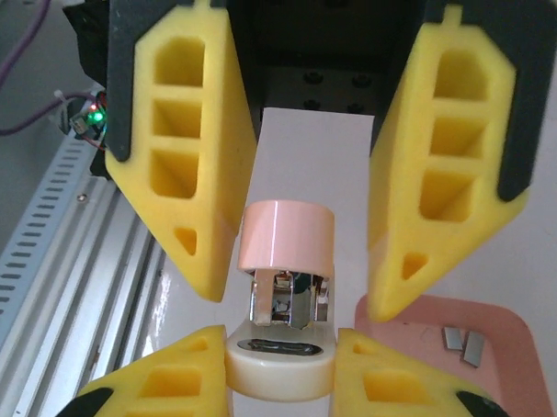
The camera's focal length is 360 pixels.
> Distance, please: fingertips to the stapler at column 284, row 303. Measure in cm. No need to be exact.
2 cm
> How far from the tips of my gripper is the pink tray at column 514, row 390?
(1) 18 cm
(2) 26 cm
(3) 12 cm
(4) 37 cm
2
